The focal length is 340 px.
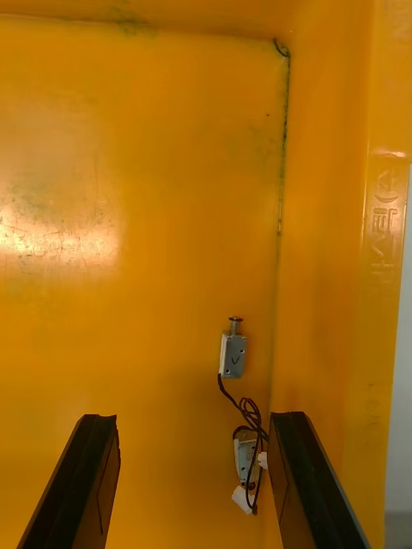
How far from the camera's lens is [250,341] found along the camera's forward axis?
0.563 feet

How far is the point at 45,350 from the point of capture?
0.164 m

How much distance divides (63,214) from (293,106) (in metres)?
0.123

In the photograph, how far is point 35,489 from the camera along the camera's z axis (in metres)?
0.167

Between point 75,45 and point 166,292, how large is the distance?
0.411 ft

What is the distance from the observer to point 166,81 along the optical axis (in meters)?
0.162

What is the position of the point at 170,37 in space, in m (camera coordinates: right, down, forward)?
(-0.013, -0.111, 0.161)

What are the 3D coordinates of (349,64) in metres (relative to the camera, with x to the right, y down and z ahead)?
(0.052, -0.069, 0.115)

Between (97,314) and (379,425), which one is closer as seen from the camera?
(379,425)

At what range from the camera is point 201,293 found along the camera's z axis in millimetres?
169

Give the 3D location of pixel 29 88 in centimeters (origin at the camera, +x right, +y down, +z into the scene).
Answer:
(-7.9, -8.4, 15.8)

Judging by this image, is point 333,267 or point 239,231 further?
point 239,231

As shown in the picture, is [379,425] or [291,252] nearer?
[379,425]

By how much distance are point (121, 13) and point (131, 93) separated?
3.4cm

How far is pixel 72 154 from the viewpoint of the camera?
6.32 inches

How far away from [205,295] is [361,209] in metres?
0.086

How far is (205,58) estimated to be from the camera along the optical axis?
0.536 feet

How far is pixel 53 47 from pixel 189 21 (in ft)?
0.214

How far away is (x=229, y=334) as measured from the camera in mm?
167

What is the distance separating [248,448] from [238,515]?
1.61 inches

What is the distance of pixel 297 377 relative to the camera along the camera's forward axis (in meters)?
0.148
